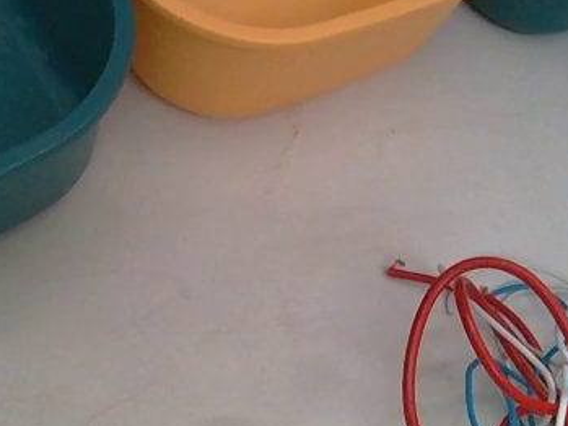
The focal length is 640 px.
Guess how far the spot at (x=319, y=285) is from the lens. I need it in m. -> roughly 0.236 m
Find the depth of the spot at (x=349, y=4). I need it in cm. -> roughly 29.4 cm
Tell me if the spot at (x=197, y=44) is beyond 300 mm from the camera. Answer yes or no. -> no
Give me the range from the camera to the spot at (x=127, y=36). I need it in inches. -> roughly 7.1 in
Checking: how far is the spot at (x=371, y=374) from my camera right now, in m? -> roughly 0.228 m
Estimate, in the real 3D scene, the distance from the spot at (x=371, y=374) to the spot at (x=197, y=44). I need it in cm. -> roughly 12.7 cm
